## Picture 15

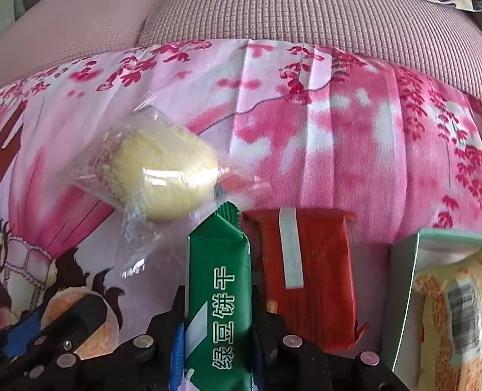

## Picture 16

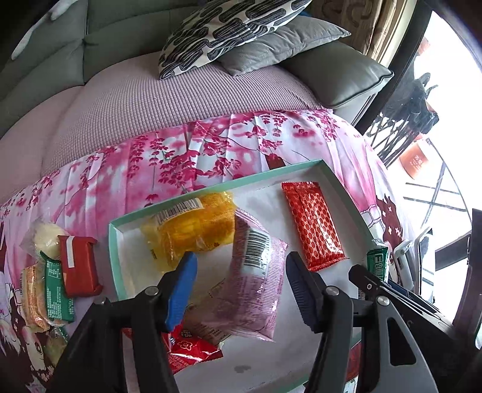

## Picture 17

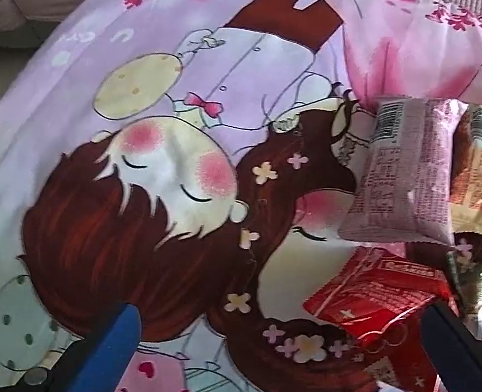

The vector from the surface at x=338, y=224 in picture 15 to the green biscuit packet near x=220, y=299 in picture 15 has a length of 60 millimetres.
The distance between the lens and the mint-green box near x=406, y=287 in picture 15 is 92 millimetres.
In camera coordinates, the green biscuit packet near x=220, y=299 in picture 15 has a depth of 88 millimetres.
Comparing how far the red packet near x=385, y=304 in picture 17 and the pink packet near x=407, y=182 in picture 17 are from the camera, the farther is the pink packet.
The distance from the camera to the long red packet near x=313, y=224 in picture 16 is 210 millimetres.
